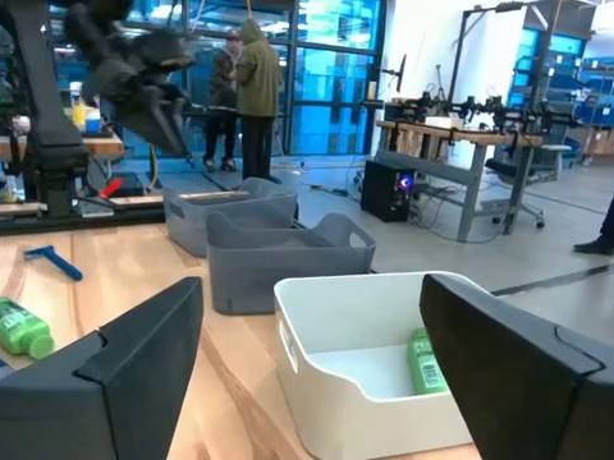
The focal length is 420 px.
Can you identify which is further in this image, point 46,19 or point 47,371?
point 46,19

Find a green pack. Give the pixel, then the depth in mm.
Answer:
[424,362], 362 mm

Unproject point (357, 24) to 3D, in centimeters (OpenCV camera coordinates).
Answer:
(52.4, -214.9, 437.7)

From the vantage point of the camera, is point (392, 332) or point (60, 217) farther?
point (60, 217)

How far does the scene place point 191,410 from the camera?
1.051ft

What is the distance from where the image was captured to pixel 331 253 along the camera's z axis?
1.502ft

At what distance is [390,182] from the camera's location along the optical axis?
3.165m

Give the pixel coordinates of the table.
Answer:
(163,284)

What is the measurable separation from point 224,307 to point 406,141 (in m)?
3.051

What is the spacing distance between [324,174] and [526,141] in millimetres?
2073

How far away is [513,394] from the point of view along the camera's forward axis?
0.075 m

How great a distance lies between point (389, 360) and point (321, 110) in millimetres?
4474

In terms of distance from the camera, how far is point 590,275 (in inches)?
103.54

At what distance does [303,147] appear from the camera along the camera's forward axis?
4754mm

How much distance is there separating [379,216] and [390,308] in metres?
2.956

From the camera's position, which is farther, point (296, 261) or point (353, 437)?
point (296, 261)

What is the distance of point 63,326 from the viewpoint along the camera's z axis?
407 millimetres

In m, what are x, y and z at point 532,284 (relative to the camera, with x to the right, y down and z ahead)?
(1.280, 0.309, 2.430)

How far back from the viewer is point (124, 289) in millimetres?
493
